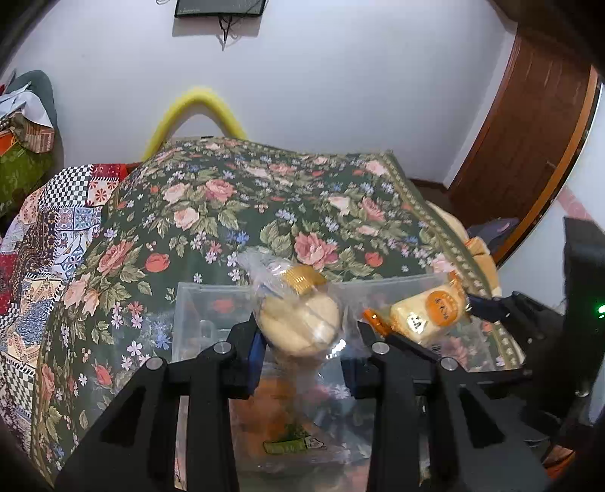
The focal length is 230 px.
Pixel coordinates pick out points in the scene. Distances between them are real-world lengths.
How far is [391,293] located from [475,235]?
1.666 meters

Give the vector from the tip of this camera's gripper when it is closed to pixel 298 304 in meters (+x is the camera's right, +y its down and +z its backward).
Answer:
(-0.002, -0.010, 0.038)

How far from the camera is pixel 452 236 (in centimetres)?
37.1

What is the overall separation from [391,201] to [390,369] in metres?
0.411

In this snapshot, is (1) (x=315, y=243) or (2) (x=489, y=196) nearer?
(1) (x=315, y=243)

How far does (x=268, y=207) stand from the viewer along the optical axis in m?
0.302

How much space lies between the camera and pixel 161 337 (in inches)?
6.89

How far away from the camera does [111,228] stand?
251 mm

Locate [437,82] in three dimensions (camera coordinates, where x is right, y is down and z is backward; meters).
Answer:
(0.924, -1.114, -1.111)

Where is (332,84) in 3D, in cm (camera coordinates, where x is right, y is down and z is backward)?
(16.3, -87.4, -104.9)

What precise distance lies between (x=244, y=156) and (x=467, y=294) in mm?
478

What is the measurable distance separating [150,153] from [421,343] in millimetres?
1387

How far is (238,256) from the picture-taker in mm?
250

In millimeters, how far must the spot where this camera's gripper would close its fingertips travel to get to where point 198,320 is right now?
74

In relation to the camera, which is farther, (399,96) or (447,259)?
(399,96)

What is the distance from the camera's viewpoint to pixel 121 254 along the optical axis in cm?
21.6

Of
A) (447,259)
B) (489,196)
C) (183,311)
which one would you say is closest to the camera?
(183,311)

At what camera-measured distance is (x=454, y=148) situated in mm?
1629

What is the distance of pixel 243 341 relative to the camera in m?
0.085

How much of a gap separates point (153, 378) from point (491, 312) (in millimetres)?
216

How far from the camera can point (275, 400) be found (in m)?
0.157

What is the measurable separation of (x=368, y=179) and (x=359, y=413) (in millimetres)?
415

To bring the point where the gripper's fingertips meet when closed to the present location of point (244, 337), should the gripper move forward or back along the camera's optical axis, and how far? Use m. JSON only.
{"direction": "back", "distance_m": 0.043}

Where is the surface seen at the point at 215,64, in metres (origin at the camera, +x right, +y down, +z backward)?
(-0.415, -0.853, -0.802)

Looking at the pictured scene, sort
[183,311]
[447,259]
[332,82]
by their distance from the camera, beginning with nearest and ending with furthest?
[183,311]
[447,259]
[332,82]

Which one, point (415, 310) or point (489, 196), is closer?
point (415, 310)

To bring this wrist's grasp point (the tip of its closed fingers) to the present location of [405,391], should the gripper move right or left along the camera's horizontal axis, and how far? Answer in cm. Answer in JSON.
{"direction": "right", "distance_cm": 3.2}
